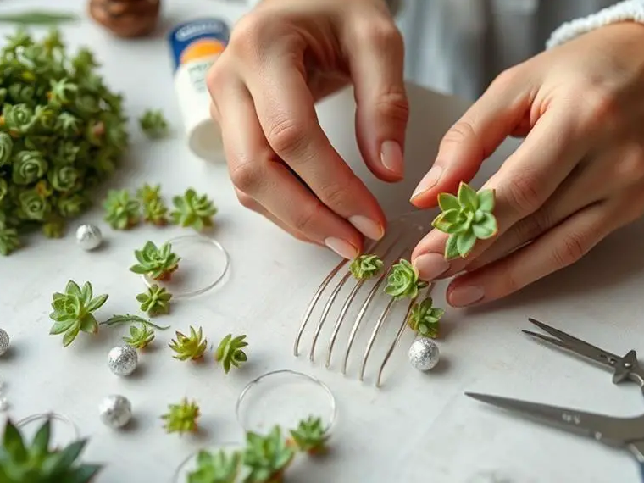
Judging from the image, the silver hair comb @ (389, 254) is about 8 cm long.
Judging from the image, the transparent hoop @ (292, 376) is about 4 cm long.
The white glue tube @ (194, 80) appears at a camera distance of 62 cm.
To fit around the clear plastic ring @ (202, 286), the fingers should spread 4 cm.
